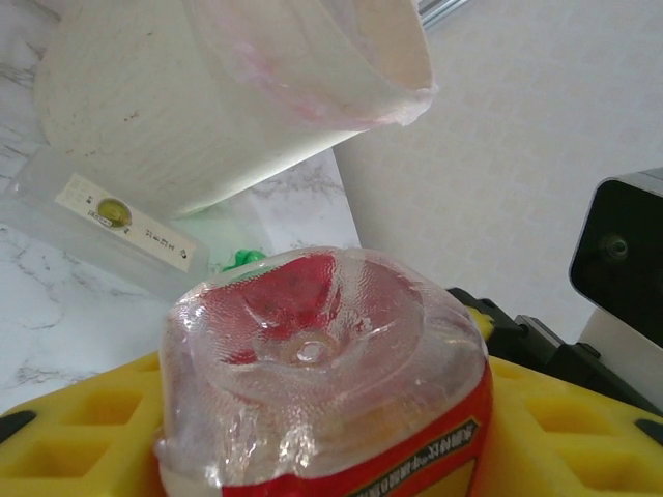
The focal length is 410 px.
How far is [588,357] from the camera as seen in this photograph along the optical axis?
5.41 inches

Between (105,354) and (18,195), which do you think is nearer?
(18,195)

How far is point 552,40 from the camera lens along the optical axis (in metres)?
0.637

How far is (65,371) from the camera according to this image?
1.078 ft

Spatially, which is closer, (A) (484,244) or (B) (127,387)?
(B) (127,387)

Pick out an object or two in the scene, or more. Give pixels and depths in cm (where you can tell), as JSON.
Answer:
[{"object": "bin", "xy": [239, 93], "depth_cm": 26.7}, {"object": "clear bottle", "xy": [115, 212]}]

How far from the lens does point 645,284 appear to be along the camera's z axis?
0.402ft

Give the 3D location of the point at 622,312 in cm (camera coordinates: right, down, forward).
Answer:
(9.6, 2.2, 13.2)

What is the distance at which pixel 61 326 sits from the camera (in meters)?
0.337

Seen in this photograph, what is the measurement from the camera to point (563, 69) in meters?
0.629

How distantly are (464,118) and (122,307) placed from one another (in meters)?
0.621

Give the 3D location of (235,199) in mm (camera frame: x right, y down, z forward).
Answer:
(-128, -64, 549)

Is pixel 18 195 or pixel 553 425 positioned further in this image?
pixel 18 195

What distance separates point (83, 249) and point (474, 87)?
651 mm

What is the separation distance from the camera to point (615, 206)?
4.93 inches

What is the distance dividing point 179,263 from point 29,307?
0.395ft

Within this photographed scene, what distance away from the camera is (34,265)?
1.101 ft

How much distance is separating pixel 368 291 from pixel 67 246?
1.223ft
